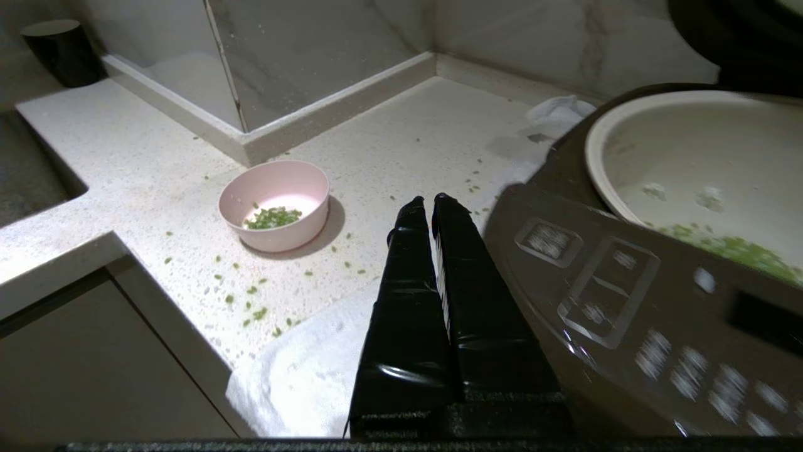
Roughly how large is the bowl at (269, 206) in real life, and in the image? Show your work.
True size ≈ 12.0 cm
Opposite edges: (218, 206), (327, 206)
Size in the image = 327 − 218 = 109 px
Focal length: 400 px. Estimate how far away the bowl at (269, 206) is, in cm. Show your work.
Depth = focal length × true size ÷ size in the image = 400 × 12.0 ÷ 109 = 44.0 cm
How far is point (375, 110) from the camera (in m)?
0.659
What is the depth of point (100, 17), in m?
0.679
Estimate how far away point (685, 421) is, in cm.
11.4
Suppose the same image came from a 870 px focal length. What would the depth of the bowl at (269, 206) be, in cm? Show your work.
Depth = focal length × true size ÷ size in the image = 870 × 12.0 ÷ 109 = 95.8 cm
